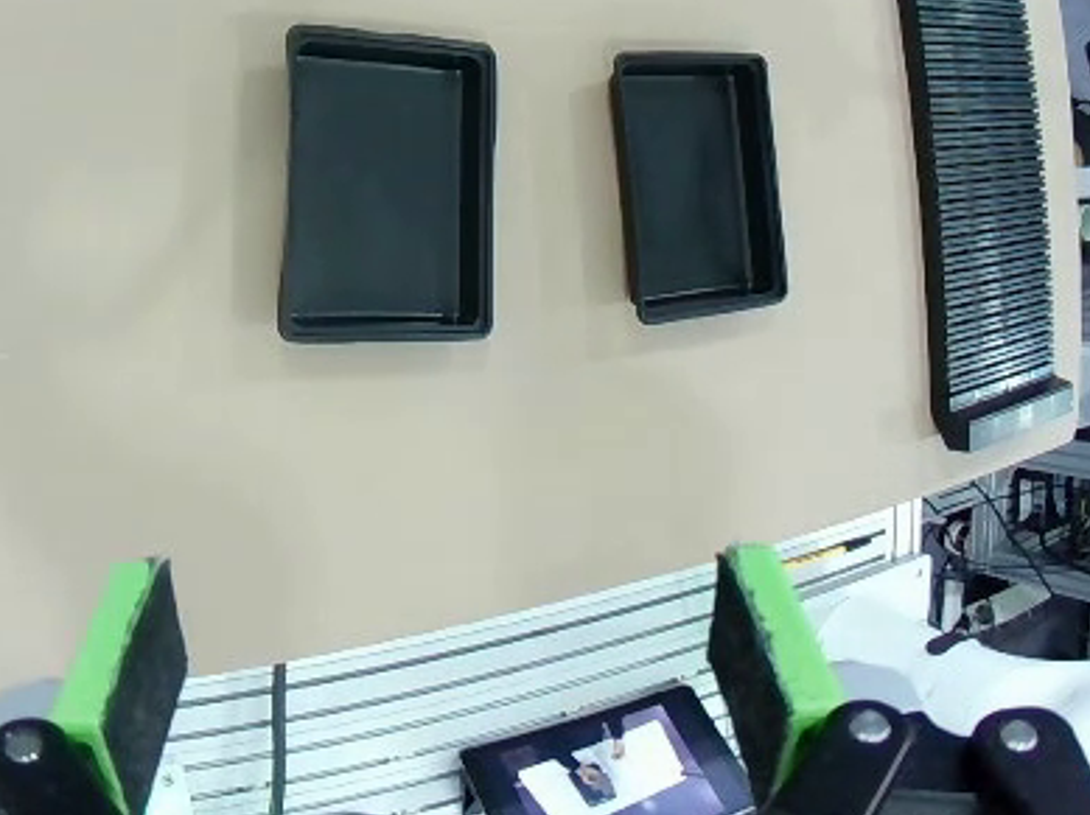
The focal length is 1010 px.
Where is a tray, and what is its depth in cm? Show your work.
Position in the image: (393, 110)
Opposite edges: (288, 183), (490, 186)
Span in pixels = sqrt((490 - 288)^2 + (186 - 183)^2) = 202 px
True span: about 13.0 cm
Distance = focal length * true span / span in pixels = 1010 * 13.0 / 202 = 65.0 cm
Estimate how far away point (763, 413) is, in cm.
76.9
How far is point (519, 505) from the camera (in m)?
0.687
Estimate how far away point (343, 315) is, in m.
0.632
